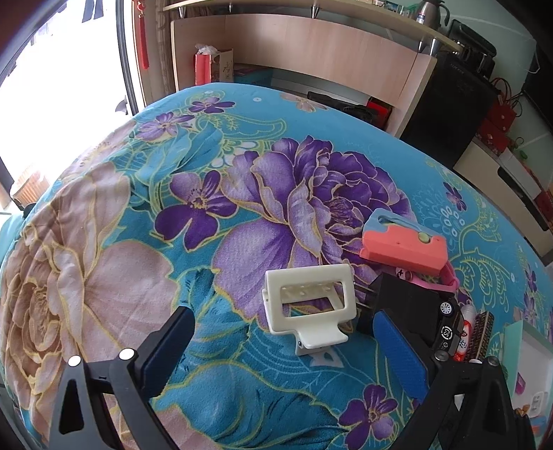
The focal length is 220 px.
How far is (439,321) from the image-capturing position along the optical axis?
0.10m

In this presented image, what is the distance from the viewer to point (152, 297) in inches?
4.80

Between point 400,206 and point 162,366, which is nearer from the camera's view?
point 162,366

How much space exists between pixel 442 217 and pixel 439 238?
0.09m

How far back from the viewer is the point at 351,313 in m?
0.11

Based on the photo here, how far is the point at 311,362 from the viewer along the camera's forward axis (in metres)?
0.11

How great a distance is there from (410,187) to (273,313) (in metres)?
0.21

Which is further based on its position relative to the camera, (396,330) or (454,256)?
(454,256)

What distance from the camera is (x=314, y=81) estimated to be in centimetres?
125.3

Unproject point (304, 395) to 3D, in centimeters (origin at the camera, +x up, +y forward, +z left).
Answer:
(-9.9, 9.7, -1.6)

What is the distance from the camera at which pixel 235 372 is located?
10.2 cm

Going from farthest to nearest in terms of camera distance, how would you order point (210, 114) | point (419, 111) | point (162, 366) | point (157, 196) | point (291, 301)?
1. point (419, 111)
2. point (210, 114)
3. point (157, 196)
4. point (291, 301)
5. point (162, 366)

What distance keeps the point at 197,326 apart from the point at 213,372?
3.0cm

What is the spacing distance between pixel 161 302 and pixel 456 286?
22.9 centimetres

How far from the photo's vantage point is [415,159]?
9.89 inches

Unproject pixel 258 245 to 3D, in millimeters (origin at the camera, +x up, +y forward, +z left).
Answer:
(-14, 154, 13)

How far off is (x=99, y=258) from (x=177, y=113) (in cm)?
22.1

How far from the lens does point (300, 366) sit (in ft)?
0.36

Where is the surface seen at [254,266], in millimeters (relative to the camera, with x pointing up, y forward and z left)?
(-28, 145, 15)

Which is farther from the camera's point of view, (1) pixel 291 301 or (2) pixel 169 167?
(2) pixel 169 167

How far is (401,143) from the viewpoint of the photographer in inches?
10.87

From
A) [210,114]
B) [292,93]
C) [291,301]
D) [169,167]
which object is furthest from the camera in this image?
[292,93]

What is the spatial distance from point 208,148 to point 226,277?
141mm
